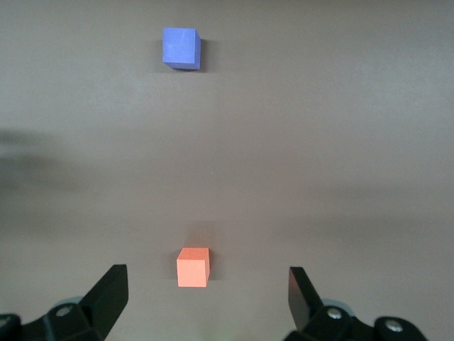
(1) Would the gripper have to move left or right to meet the purple block at column 182, row 48? Format: JSON
Solution: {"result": "left"}
(2) How far ahead, along the approach direction, is the orange block at column 192, row 267 from the gripper fingers? Report lengths in millimetres. Format: JSON
Solution: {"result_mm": 399}
(3) What side-to-side motion aligns the claw with the orange block at column 192, row 267? Report lengths in millimetres. Format: JSON Count right as positive.
Solution: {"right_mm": -62}
(4) Along the tool's pointing axis, how far past the tip is the purple block at column 182, row 48? Report lengths in millimetres. Format: JSON
Solution: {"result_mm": 364}
